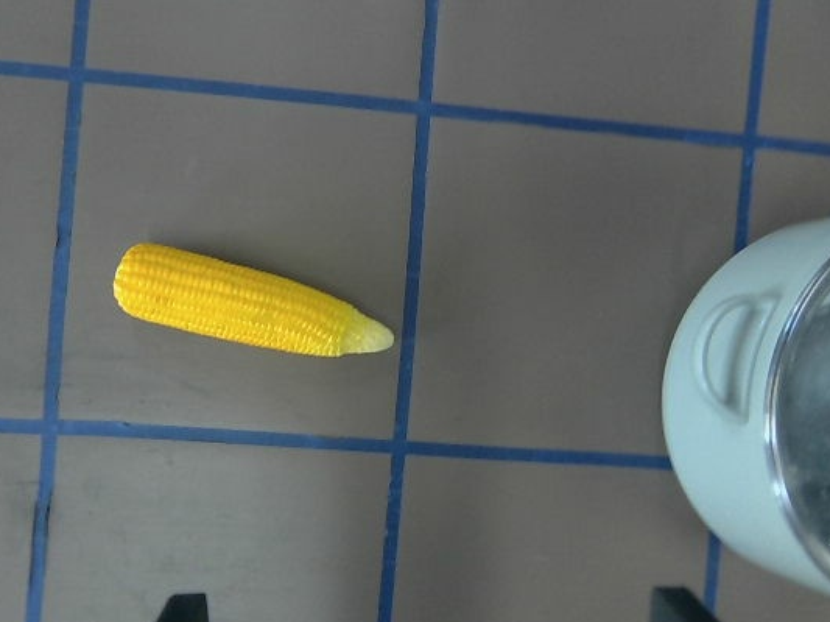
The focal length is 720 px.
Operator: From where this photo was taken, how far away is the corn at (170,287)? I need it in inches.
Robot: Around 17.9 inches.
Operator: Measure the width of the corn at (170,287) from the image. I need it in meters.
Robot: roughly 0.049 meters
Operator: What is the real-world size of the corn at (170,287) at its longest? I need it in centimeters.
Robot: That's around 18.7 centimeters.
